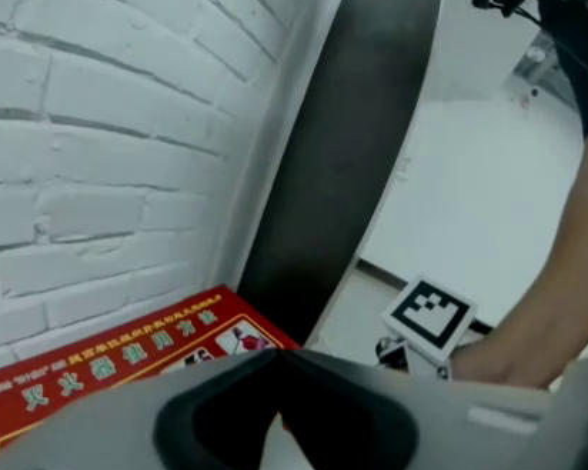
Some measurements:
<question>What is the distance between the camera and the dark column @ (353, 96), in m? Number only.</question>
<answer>0.353</answer>
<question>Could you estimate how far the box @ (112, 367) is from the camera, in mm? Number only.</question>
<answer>139</answer>
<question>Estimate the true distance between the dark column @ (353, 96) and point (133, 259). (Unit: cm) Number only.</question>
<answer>44.7</answer>
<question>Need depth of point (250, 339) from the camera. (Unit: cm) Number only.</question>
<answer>26.5</answer>
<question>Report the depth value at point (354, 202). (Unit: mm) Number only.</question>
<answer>371</answer>
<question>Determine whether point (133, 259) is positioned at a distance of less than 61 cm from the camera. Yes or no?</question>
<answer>yes</answer>
